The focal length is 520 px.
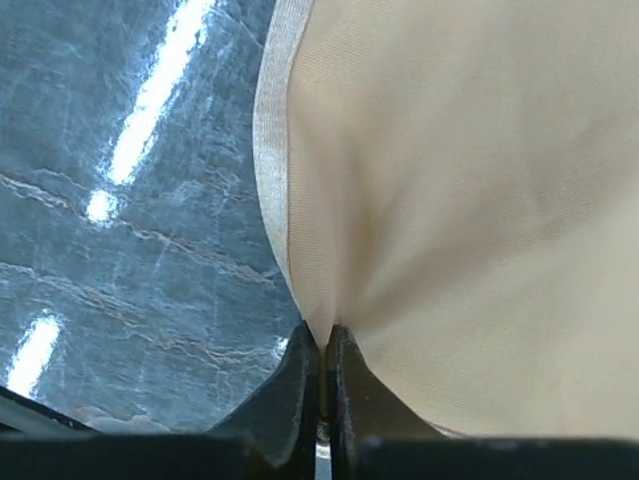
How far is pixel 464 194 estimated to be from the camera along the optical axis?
0.443ft

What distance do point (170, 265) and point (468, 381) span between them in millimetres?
95

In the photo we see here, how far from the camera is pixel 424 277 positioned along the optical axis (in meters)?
0.143

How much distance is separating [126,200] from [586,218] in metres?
0.123

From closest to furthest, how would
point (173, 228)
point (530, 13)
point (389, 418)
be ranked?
1. point (389, 418)
2. point (530, 13)
3. point (173, 228)

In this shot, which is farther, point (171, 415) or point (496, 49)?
point (171, 415)

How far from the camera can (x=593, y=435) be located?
16.1cm

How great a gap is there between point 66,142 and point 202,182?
3.5cm

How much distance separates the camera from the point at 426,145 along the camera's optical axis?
13.1 centimetres

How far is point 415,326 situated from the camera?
0.149m

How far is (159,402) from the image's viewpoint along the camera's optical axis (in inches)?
6.33

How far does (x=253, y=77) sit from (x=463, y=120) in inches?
2.07

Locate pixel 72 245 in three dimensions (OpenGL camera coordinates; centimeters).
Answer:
(-6.8, -0.2, -14.3)

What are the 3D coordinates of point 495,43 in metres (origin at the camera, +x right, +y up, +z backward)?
(0.041, 0.046, -0.123)

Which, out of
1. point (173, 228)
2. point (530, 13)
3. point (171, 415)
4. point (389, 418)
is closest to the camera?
point (389, 418)

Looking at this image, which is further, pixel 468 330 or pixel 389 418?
pixel 468 330

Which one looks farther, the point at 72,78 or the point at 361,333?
the point at 361,333

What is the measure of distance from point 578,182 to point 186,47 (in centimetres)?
10.4

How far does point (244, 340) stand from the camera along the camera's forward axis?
0.501 ft

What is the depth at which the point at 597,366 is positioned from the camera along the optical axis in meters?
0.152

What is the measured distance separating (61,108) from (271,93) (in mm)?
52

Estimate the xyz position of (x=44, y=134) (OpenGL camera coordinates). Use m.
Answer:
(-0.070, 0.027, -0.133)

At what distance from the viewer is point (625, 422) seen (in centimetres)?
15.9
